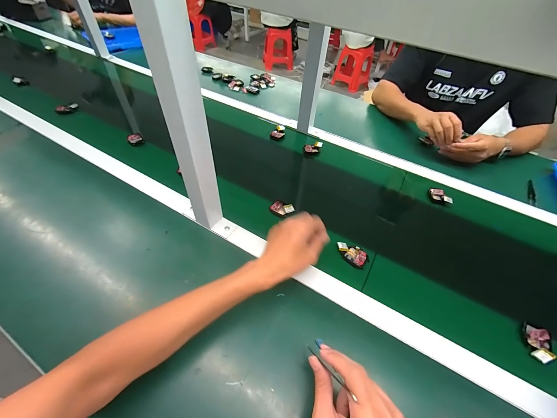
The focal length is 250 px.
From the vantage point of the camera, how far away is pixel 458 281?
4.074 feet

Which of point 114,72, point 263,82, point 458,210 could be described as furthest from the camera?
point 458,210

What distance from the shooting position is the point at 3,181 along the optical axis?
53.3 centimetres

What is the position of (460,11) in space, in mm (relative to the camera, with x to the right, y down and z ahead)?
(526, -570, 705)

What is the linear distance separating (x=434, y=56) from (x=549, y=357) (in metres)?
0.86

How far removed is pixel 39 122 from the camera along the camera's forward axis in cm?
71.8

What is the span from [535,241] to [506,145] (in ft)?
2.02

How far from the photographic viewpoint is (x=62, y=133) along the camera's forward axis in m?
0.74

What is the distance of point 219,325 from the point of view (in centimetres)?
38.7

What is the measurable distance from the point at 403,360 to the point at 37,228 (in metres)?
0.68

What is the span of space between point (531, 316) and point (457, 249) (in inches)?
14.59

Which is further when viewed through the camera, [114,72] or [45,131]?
[114,72]

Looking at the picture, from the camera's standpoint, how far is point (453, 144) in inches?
25.60

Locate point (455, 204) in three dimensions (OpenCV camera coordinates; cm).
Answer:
(87.7, -2.2, 121.1)

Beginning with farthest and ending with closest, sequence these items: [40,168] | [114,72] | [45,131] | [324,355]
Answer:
[114,72] → [45,131] → [40,168] → [324,355]

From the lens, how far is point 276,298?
0.42m

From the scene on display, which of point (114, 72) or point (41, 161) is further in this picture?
point (114, 72)

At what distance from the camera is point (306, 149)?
27.35 inches

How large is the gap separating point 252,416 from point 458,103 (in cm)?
105.8

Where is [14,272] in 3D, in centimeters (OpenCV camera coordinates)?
(-44.5, 10.7, 42.3)

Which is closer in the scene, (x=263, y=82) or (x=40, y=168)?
(x=40, y=168)

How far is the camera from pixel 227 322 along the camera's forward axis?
392 millimetres

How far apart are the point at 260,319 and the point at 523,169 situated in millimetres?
826
